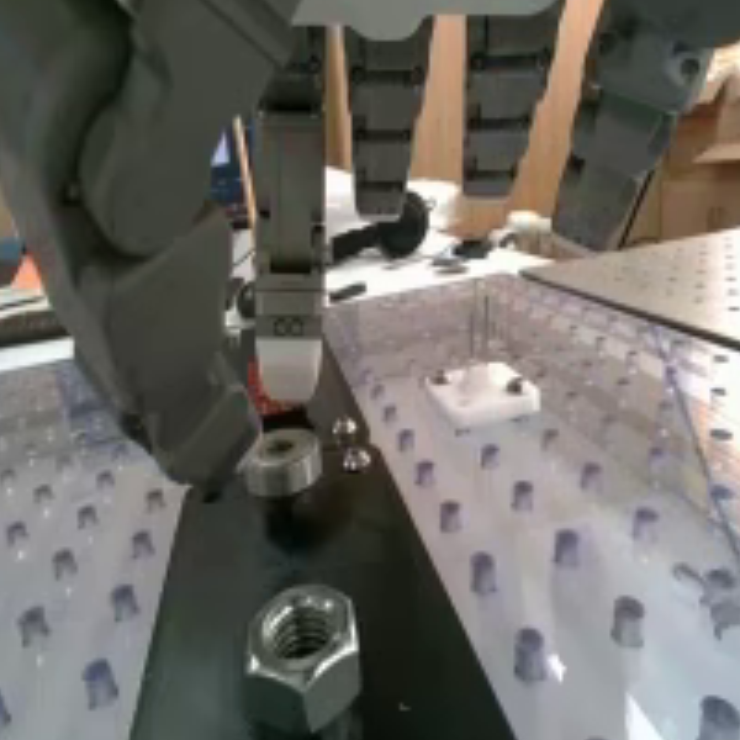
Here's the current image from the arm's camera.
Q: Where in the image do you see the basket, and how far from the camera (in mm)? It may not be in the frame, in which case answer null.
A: null
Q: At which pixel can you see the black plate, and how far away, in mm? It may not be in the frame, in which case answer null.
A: column 412, row 701, 94 mm
